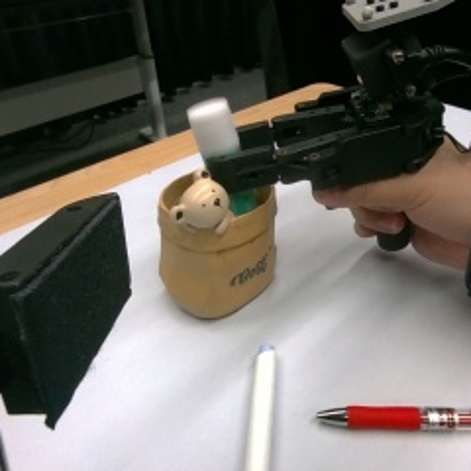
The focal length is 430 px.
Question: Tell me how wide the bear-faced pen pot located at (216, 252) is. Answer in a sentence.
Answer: Edge to edge, the bear-faced pen pot located at (216, 252) spans 7.4 centimetres.

